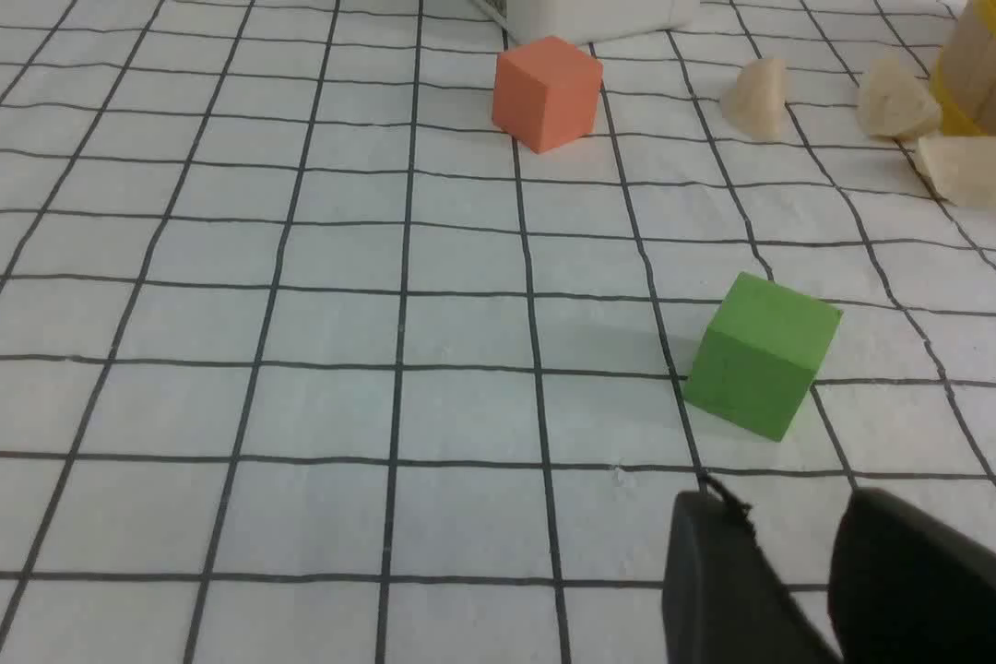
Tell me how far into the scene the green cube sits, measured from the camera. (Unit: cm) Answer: Depth: 25.8 cm.
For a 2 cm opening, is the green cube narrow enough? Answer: no
